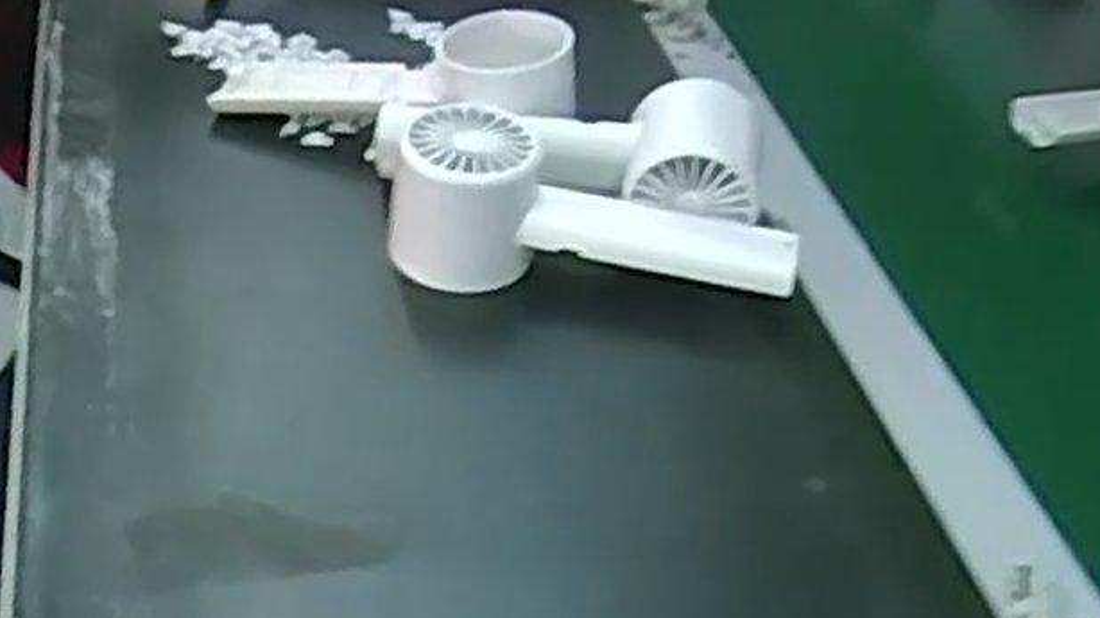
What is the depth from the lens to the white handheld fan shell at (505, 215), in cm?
54.4
